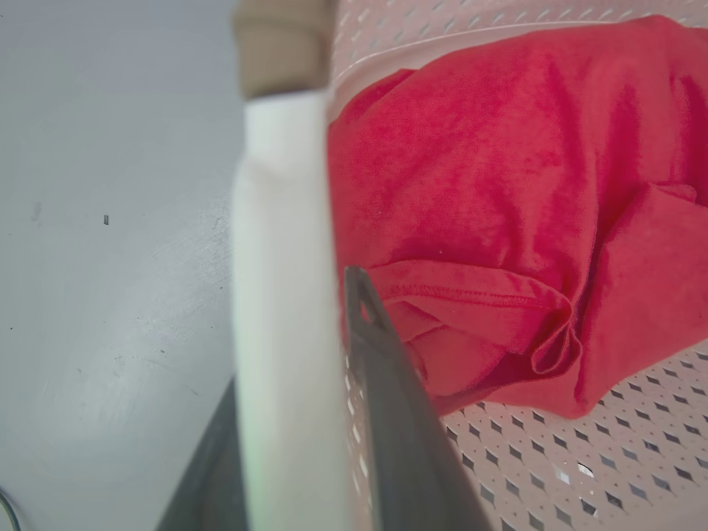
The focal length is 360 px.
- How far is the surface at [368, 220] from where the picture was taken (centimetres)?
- 20.4 cm.
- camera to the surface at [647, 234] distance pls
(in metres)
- 0.208 m.
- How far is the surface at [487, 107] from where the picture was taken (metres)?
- 0.200 m.
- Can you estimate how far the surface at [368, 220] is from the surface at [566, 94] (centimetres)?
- 13.1 cm.
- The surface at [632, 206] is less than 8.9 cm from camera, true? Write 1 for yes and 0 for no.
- 0
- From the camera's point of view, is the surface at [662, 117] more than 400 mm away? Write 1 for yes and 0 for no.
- 0
